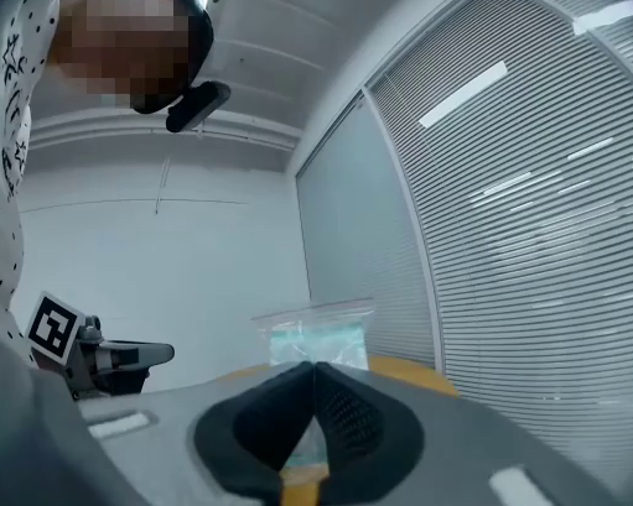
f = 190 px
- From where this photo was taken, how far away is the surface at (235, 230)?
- 173.9 cm
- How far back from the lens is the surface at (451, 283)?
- 64.5 cm
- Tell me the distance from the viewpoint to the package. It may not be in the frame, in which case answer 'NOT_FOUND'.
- 11.5 cm
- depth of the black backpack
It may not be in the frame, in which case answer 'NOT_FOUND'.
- NOT_FOUND
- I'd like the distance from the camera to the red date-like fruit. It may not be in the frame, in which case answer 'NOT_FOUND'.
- NOT_FOUND
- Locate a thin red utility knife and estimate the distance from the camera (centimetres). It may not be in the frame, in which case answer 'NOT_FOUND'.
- NOT_FOUND
